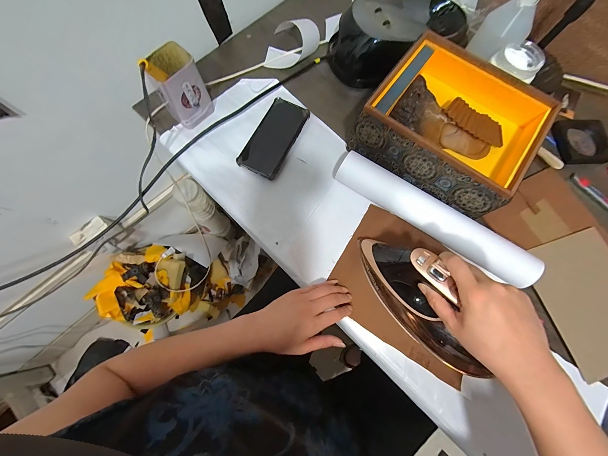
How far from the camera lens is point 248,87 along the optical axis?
1.739 feet

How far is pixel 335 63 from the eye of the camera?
1.781 ft

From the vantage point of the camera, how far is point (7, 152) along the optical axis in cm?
46.5

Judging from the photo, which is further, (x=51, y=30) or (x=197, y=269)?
(x=197, y=269)

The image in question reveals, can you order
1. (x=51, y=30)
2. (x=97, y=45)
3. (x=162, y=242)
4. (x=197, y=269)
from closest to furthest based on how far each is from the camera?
(x=51, y=30) → (x=97, y=45) → (x=162, y=242) → (x=197, y=269)

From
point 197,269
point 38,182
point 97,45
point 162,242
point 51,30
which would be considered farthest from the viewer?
point 197,269

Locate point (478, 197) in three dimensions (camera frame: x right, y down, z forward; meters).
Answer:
(0.263, -0.047, 0.394)

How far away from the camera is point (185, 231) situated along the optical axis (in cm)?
107.0

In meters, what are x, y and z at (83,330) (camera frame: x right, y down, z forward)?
(-0.893, 0.417, 1.060)

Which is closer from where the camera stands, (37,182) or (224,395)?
(224,395)

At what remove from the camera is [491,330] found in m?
0.268

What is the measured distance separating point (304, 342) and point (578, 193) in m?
0.586

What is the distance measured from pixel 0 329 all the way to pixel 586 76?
157.4 cm

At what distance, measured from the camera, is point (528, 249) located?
466 mm

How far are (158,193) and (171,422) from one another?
0.681 meters

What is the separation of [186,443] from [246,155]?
0.410 metres

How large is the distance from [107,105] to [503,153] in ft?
2.568

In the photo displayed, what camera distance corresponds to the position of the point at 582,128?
1.717ft

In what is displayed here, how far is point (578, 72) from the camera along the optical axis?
1.855ft

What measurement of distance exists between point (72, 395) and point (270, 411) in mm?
252

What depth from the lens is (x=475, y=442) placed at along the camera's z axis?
1.258 feet

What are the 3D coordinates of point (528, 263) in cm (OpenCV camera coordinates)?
(34.6, 5.5, 40.3)

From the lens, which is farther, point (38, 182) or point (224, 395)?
point (38, 182)
